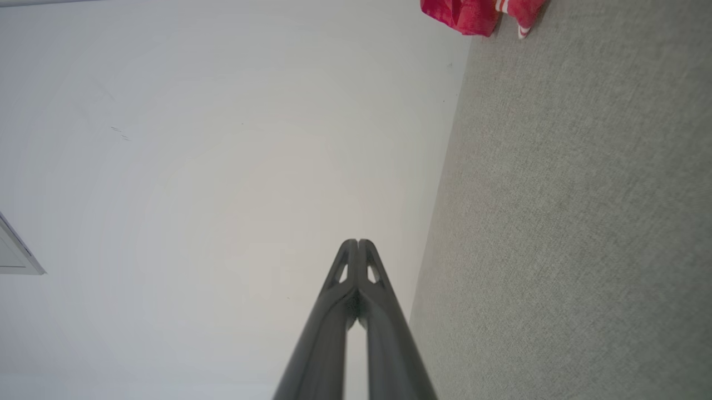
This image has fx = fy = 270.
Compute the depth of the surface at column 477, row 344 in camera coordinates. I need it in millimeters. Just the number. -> 255
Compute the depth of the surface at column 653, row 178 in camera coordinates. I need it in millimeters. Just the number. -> 112
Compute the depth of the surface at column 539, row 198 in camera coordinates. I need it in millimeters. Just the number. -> 179
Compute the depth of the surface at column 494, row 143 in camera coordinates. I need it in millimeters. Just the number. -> 237
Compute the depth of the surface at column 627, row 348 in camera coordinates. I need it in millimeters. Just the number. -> 120
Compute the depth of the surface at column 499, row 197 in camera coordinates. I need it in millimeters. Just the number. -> 226
